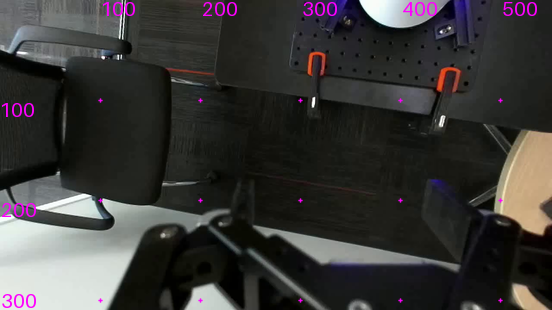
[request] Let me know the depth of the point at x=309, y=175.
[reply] Somewhere near 143.3 centimetres.
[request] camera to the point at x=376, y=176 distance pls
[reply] I'd say 137.8 centimetres.
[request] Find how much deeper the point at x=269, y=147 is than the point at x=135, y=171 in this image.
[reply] I'd say 40.1 centimetres.
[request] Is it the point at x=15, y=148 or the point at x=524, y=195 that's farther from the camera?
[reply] Probably the point at x=15, y=148.
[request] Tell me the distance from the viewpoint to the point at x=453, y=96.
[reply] Looks like 53.2 centimetres.
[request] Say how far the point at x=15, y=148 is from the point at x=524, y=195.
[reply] My estimate is 128.3 centimetres.
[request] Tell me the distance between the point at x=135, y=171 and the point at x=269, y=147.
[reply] It's about 60.2 centimetres.
